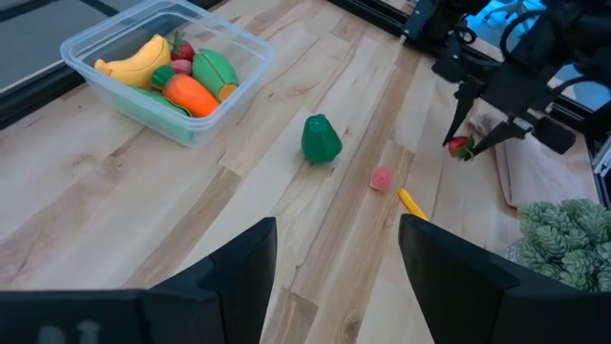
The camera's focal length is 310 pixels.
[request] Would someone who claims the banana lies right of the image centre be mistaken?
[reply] yes
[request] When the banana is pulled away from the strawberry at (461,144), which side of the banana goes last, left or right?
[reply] right
